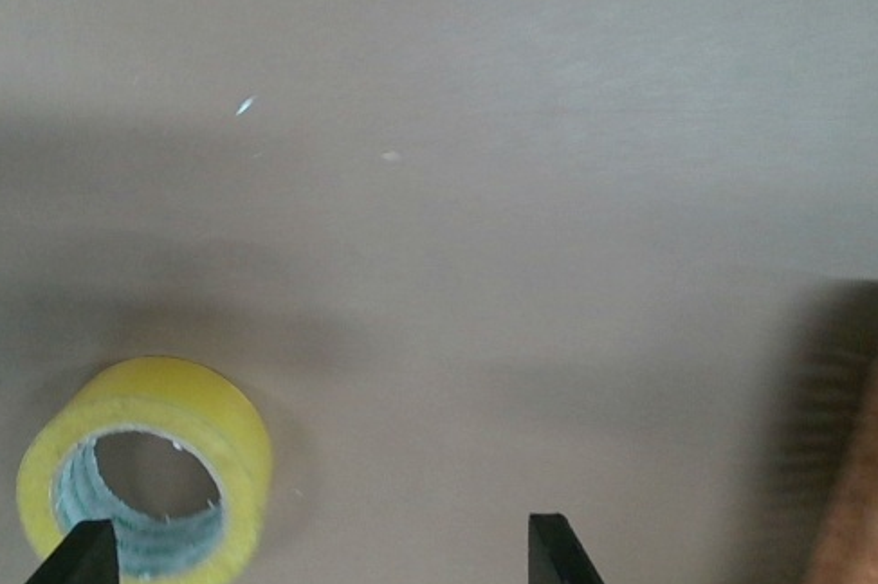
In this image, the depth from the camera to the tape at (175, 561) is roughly 0.31 meters.
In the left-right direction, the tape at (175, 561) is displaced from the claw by 0.07 meters to the left.
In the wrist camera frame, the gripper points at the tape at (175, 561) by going down.
